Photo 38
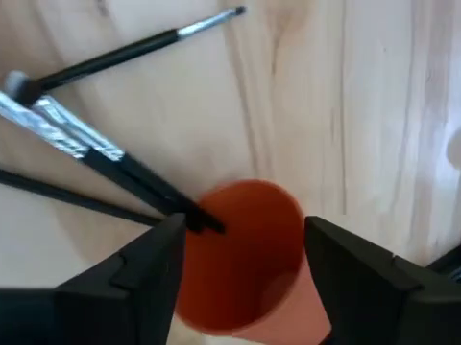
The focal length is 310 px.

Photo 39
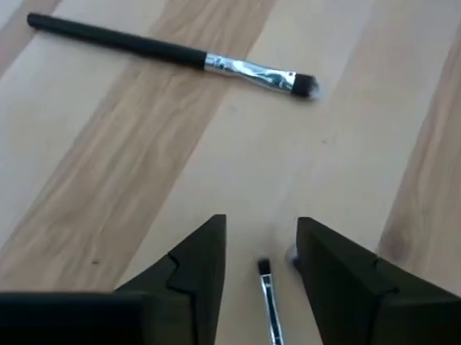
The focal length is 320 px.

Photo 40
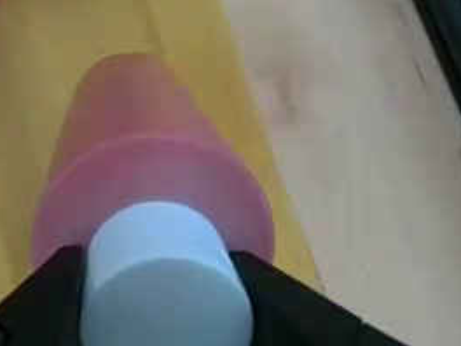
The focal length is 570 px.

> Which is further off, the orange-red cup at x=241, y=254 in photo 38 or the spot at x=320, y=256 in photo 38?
the orange-red cup at x=241, y=254 in photo 38
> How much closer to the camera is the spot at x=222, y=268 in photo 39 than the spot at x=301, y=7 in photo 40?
198 millimeters
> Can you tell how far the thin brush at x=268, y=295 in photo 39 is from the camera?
125 millimeters
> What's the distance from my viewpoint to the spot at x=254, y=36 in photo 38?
165 millimeters
